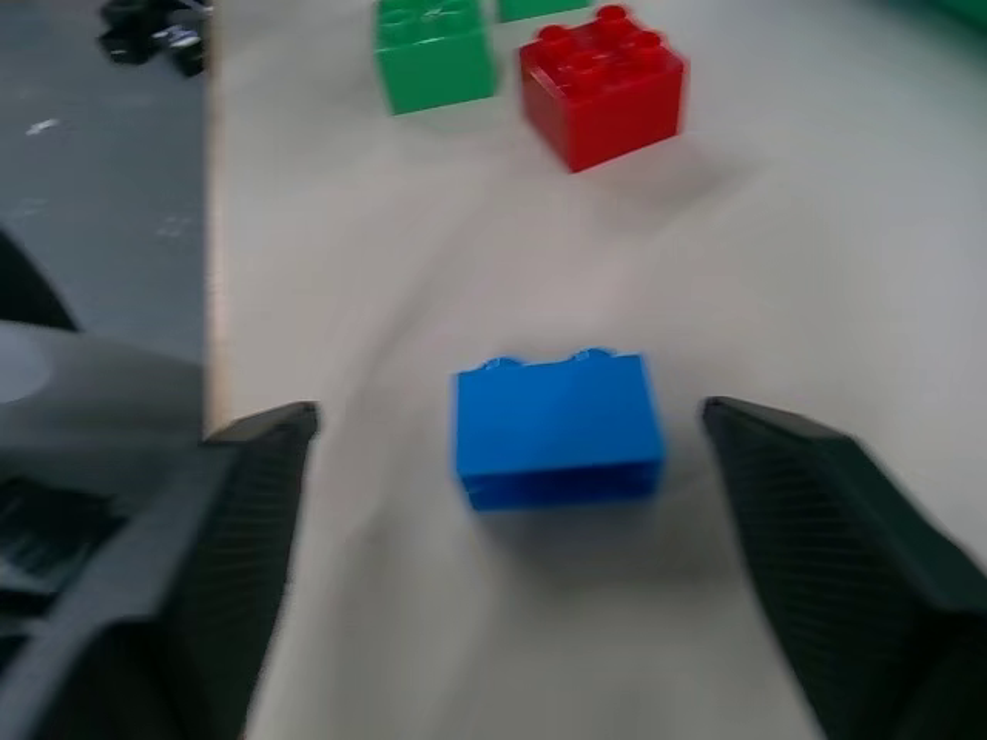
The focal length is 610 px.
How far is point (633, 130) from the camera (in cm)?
15.3
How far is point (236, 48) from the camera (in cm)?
22.2
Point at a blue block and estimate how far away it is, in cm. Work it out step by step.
Position in the image: (563, 432)
Endpoints: (456, 436), (656, 421)
Size in pixels = √((656 - 456)² + (436 - 421)²) = 201 px
Real size ≈ 3.1 cm
Distance from the camera = focal length · real size / size in pixels = 610 · 3.1 / 201 = 9.4 cm
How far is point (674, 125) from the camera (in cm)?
15.6
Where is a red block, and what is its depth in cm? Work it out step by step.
Position in the image: (602, 80)
Endpoints: (526, 112), (678, 55)
Size in pixels = √((678 - 526)² + (112 - 55)²) = 162 px
Real size ≈ 4.0 cm
Distance from the camera = focal length · real size / size in pixels = 610 · 4.0 / 162 = 15.1 cm
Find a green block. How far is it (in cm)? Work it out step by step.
Position in the image: (434, 50)
Endpoints: (376, 60), (487, 38)
Size in pixels = √((487 - 376)² + (60 - 38)²) = 113 px
Real size ≈ 3.2 cm
Distance from the camera = focal length · real size / size in pixels = 610 · 3.2 / 113 = 17.3 cm
